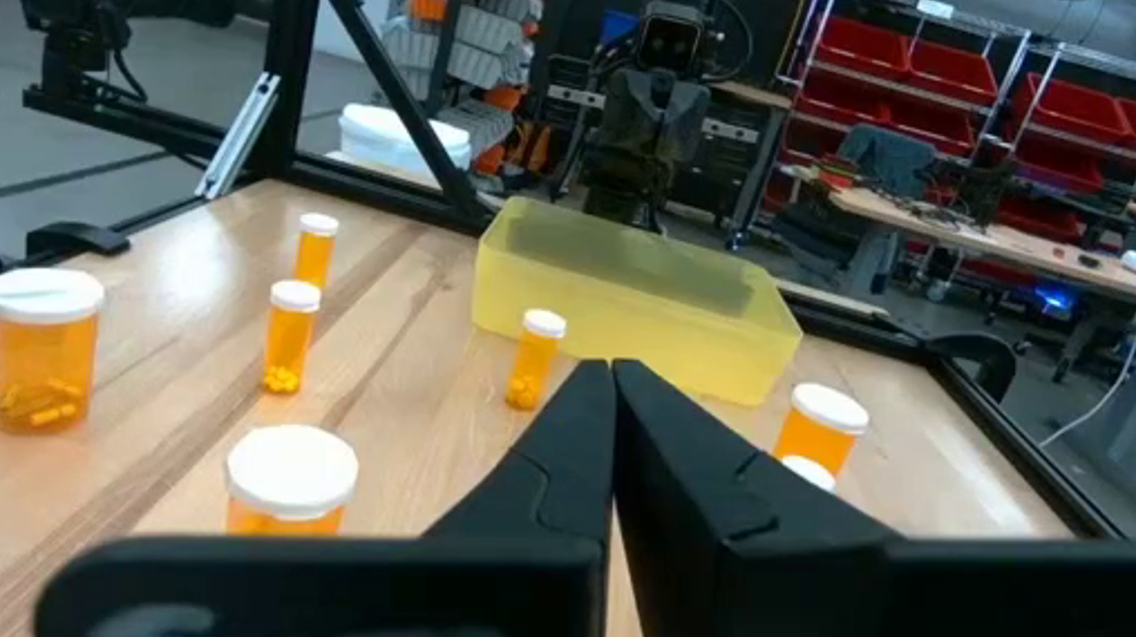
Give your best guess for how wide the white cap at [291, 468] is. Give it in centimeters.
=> 4.4 cm
